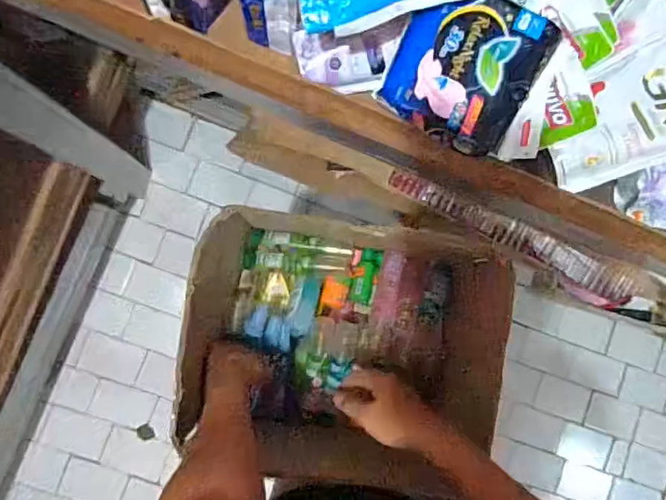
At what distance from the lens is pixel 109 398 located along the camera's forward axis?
4.394 feet

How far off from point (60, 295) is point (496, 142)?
1.060m

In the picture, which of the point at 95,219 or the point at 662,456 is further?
the point at 662,456

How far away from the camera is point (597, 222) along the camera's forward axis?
66.9cm

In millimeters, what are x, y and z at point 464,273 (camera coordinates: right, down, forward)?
(202, 37, 790)

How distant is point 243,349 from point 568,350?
3.266 feet

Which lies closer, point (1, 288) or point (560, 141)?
point (560, 141)

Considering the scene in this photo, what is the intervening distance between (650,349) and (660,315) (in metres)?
0.364

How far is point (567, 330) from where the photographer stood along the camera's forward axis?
1.343m

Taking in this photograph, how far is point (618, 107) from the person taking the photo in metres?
0.531

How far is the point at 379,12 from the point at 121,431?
1.244 metres

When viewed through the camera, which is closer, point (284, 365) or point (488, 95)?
point (488, 95)

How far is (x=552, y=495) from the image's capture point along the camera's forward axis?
1341 mm

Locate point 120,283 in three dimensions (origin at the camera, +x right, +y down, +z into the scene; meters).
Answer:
(-0.506, 0.083, 1.329)

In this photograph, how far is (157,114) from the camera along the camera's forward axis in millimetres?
1319

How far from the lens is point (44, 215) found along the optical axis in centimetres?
104.5

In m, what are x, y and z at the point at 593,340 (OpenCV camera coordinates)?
(0.683, 0.237, 1.334)

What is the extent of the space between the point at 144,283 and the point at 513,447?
1039mm

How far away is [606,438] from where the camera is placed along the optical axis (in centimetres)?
135.6

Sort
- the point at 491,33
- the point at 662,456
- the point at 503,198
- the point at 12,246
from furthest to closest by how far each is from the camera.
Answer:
the point at 662,456 > the point at 12,246 > the point at 503,198 > the point at 491,33

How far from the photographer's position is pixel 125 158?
119.1 centimetres

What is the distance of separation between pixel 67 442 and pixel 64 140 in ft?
2.435

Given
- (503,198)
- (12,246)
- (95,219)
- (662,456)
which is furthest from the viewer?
(662,456)
